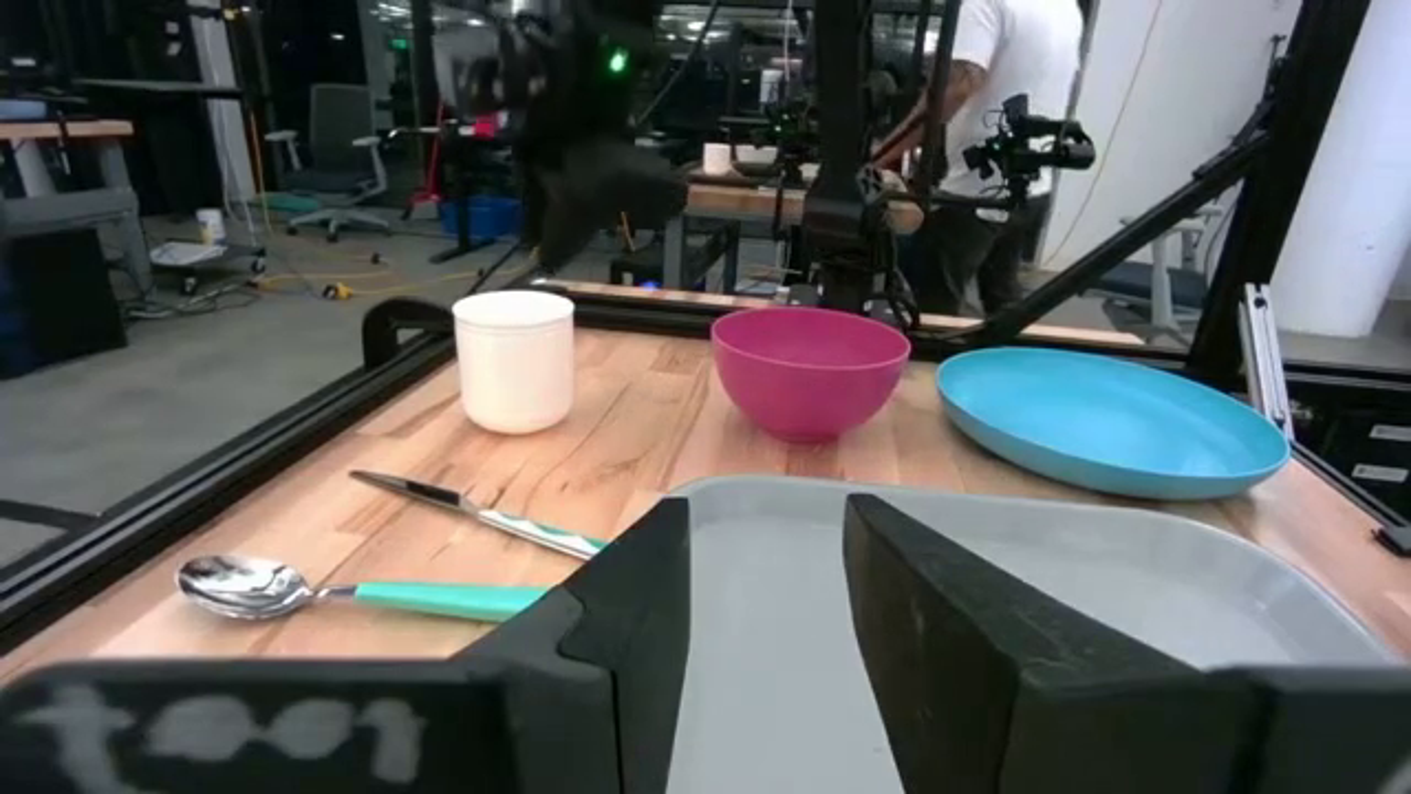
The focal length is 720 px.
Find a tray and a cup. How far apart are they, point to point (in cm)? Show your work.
Tray: at (1178, 583), depth ≈ 39.6 cm
Cup: at (516, 320), depth ≈ 53.3 cm
Difference in the image plane ≈ 43.7 cm
Depth difference = 53.3 − 39.6 = 13.7 cm
Distance = √(difference in the image plane² + depth difference²) = √(43.7² + 13.7²) = 45.8 cm
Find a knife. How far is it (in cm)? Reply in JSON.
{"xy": [569, 543], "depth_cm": 39.1}
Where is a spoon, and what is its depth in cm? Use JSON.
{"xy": [248, 587], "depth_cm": 32.8}
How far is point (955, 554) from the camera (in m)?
0.084
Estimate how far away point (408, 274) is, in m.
3.809
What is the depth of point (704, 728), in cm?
28.7
